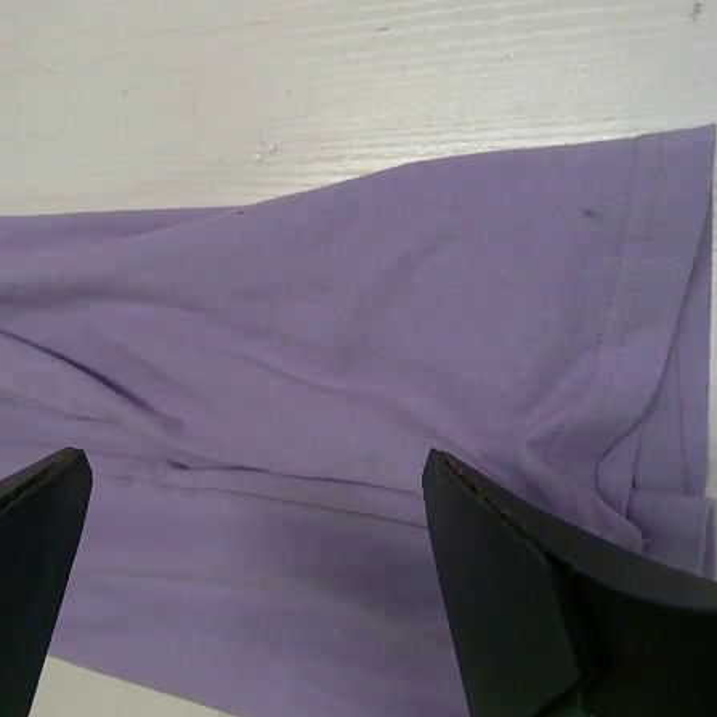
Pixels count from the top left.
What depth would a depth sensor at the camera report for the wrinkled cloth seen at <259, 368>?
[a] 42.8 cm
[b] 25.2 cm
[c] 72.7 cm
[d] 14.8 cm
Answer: b
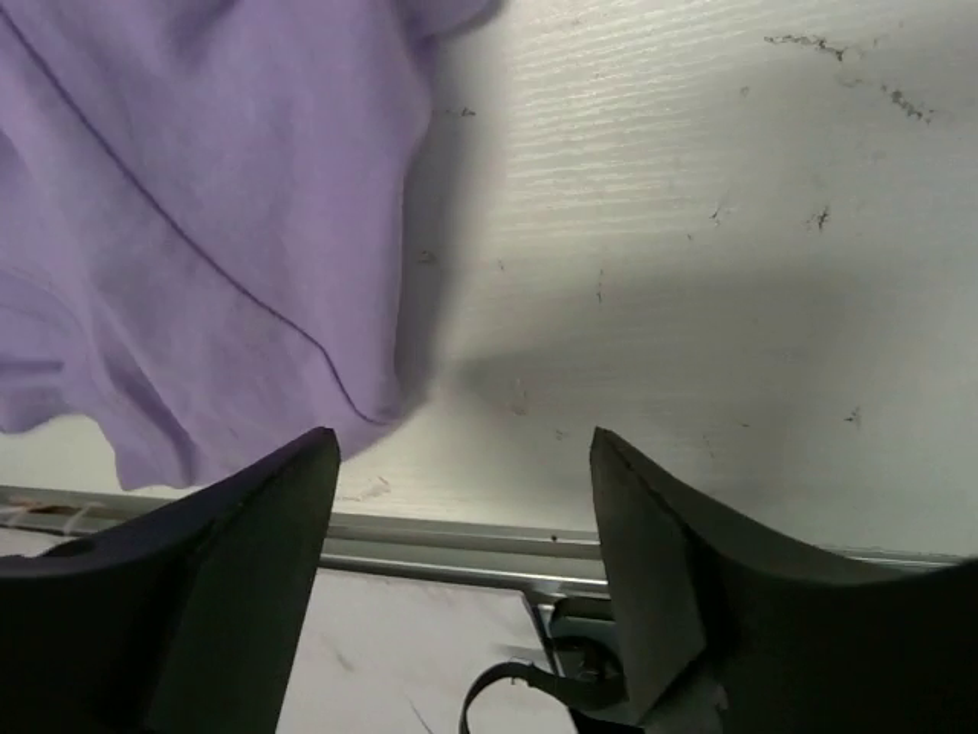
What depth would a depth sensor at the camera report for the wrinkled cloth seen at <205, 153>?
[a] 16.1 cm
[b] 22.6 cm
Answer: a
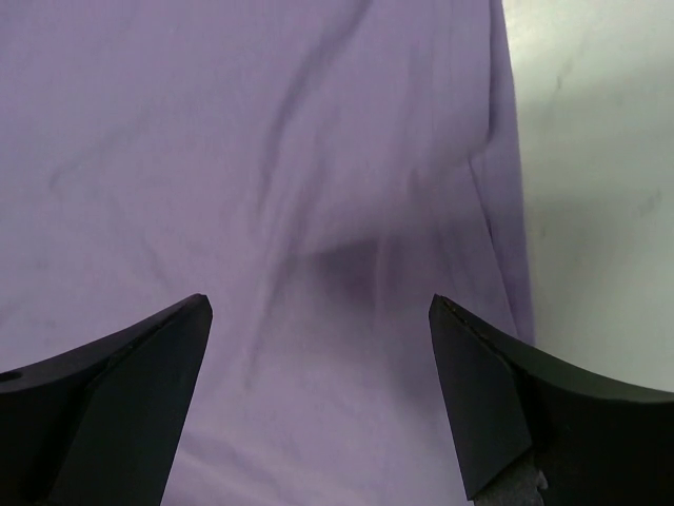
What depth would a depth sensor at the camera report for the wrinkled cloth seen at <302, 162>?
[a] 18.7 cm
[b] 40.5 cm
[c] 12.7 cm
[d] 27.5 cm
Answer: a
